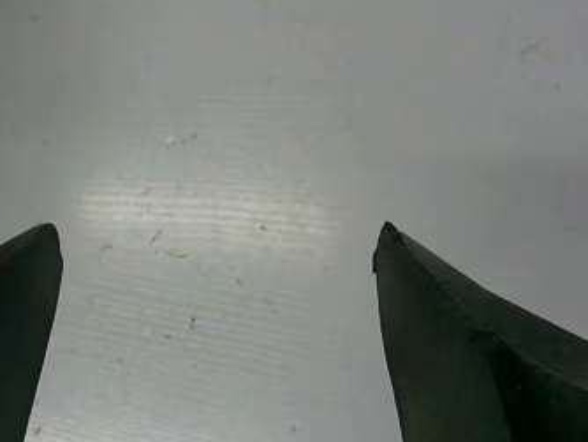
I need the actual distance from the point at 495,247 to the point at 331,25, not the on-screen one.

~14.6 cm

I need the actual distance from the point at 291,115 to the point at 108,384, not the on-screen one.

~17.7 cm

I need the actual distance from the point at 106,397 to the point at 60,73, not the on-screen one.

~19.6 cm

How far does the camera sit from the point at 331,25?

~37.8 cm

Say the depth of the point at 291,115.

~37.6 cm

What's the depth of the point at 495,247 in this frame?

~34.1 cm

How far back from the point at 442,80 is the point at 60,73 along the optical axis?

~5.8 cm

